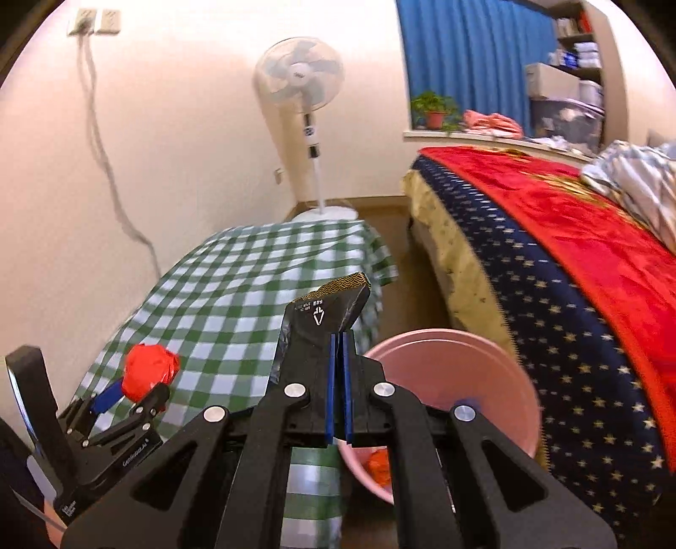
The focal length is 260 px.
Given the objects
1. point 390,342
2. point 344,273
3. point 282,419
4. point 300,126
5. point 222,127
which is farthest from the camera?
point 300,126

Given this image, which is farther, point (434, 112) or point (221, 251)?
point (434, 112)

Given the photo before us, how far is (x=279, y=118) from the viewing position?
52.63 inches

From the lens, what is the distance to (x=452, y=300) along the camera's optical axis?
1.680 ft

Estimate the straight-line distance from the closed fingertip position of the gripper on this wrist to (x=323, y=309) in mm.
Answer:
22

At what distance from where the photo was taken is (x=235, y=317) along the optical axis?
404 millimetres

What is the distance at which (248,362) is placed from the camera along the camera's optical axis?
324 millimetres

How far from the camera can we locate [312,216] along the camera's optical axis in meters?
1.519

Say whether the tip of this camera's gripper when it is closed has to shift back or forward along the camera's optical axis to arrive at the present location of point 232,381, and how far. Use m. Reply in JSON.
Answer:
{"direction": "forward", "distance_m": 0.168}

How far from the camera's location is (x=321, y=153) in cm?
148.4

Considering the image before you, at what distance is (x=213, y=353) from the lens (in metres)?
0.343

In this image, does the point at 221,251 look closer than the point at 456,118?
Yes

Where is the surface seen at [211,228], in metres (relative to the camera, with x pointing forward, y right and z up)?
(0.772, -0.413, 0.161)

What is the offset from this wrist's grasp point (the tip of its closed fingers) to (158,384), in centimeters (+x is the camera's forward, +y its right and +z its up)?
(4.9, -16.3, -6.0)

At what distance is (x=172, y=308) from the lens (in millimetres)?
437

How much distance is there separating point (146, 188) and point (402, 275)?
3.170 ft

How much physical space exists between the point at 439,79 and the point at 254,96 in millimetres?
1579

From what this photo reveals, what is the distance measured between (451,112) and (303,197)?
4.094 ft

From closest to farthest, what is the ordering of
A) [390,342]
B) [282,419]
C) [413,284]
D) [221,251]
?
1. [282,419]
2. [390,342]
3. [221,251]
4. [413,284]

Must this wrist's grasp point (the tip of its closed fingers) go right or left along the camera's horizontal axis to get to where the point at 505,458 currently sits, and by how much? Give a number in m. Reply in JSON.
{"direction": "right", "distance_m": 0.044}

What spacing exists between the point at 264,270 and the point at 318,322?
41.9cm

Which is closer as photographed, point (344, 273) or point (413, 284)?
point (344, 273)

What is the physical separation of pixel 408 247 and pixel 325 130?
34.31 inches

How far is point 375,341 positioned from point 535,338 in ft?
0.992

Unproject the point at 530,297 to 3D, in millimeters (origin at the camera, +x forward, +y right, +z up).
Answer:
(262, 244, -26)

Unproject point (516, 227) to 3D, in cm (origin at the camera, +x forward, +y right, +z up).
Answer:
(32.1, 27.2, 7.6)

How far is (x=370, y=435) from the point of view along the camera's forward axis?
0.064 m
